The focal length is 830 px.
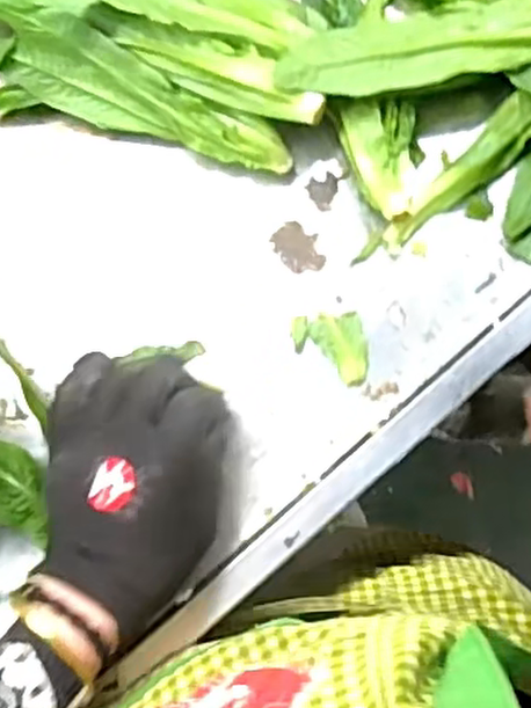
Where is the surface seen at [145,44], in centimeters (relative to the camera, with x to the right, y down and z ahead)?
(-7.2, -18.7, 48.9)

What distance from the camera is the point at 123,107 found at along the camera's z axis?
50.0 centimetres

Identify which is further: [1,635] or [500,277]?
[500,277]

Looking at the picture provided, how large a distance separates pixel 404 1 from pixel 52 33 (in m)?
0.224

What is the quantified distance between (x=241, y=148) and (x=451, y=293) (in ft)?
0.510

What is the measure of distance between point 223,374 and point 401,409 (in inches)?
4.25

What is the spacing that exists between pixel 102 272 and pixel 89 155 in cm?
7.7

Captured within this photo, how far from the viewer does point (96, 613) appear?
395 millimetres

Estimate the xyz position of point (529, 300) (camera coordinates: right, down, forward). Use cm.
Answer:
(15.7, -3.2, 49.7)

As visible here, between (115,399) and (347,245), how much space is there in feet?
0.574

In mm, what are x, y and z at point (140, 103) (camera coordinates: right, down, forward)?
(-76, -154, 498)

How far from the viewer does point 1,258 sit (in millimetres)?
516

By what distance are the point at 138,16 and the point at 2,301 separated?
0.633 ft

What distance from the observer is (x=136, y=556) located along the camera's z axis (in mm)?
410

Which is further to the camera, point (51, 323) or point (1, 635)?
point (51, 323)

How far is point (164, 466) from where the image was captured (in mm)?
423

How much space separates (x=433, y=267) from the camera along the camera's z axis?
20.16 inches

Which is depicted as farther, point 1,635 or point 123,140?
point 123,140

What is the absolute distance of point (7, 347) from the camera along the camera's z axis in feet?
1.649

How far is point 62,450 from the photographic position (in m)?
0.442

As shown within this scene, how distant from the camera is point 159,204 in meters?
0.523
